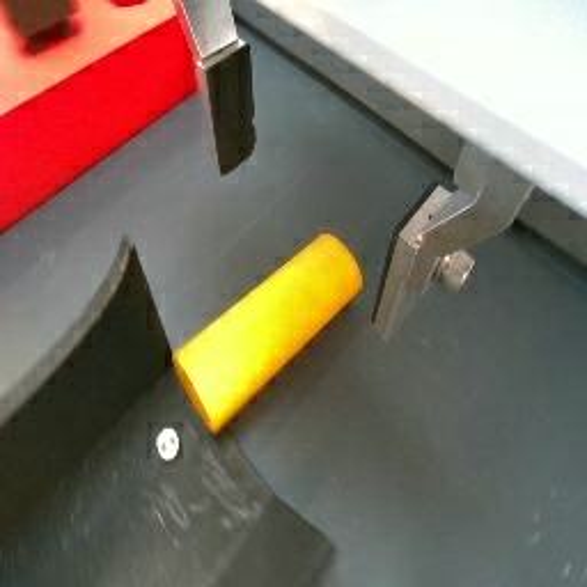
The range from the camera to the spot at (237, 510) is 15.4 centimeters.
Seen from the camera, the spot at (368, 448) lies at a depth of 17.4 centimeters.
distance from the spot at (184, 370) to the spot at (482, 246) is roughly 19.6 centimeters
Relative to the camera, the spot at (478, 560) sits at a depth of 15.5 centimeters.
